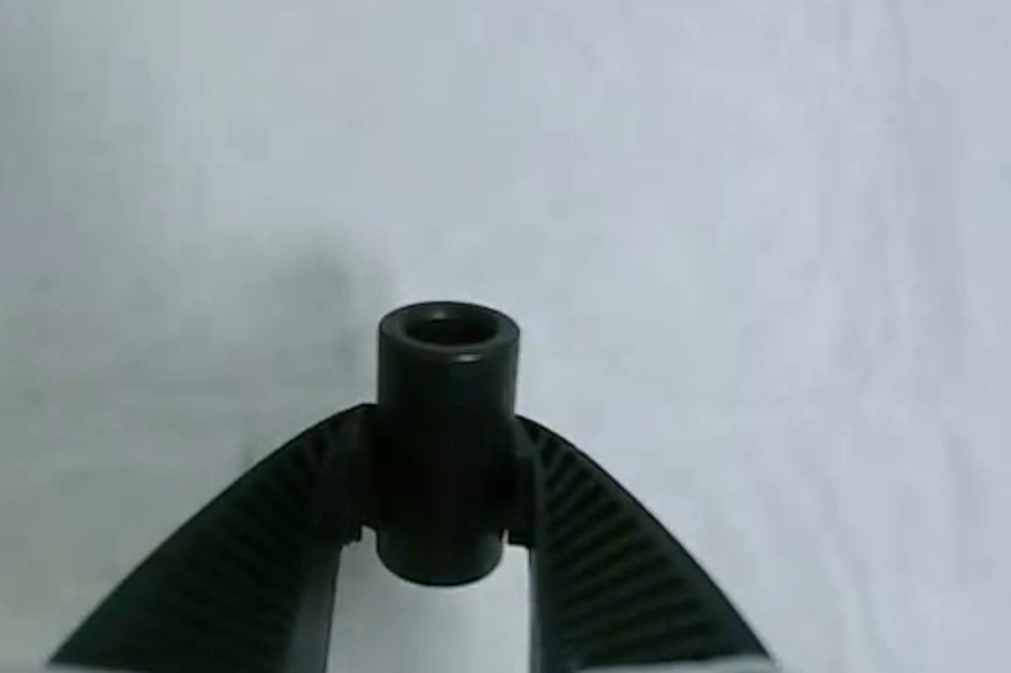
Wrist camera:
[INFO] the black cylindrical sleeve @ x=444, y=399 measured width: 2.2 cm.
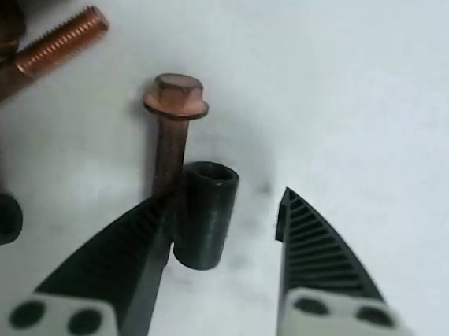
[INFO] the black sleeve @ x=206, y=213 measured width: 1.9 cm.
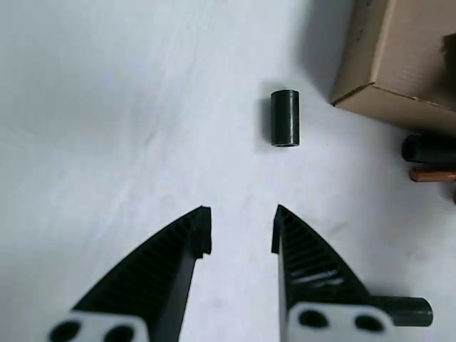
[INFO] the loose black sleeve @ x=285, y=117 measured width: 1.8 cm.
